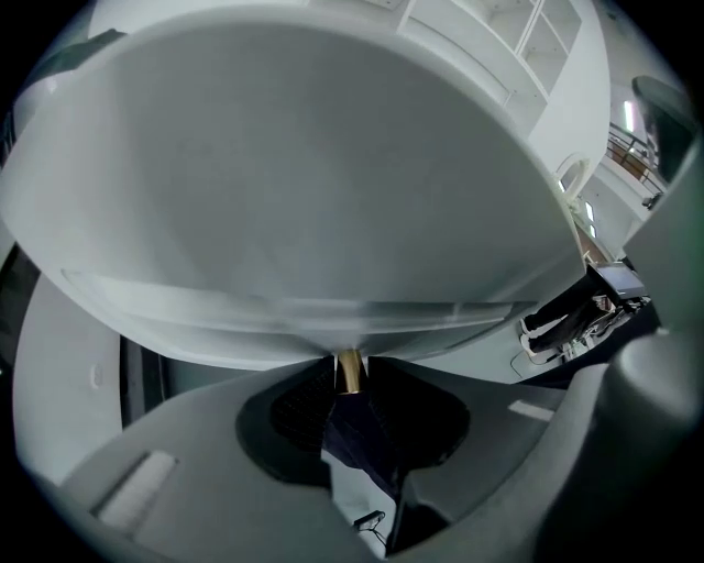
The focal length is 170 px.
(1) the depth at the gold knob at (349, 371) (centimeters)? Return JSON.
Solution: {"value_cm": 9.3}
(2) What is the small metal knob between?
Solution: It is between the gripper's two dark fingertips.
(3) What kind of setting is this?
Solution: An indoor room with white furniture
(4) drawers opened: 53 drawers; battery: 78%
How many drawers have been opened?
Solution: 53 drawers have been opened.
(5) How far back from the lens is the spot at pixel (347, 353) (centimeters)? Return JSON.
Solution: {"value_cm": 9.8}
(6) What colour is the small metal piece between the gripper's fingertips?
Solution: It is gold.
(7) distance from camera to the spot at pixel (345, 371) (centimeters)? Return JSON.
Solution: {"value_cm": 9.4}
(8) How do the spot at pixel (453, 379) and the spot at pixel (338, 364) compare, which is closer to the camera? Return JSON.
Solution: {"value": "spot at pixel (453, 379)"}
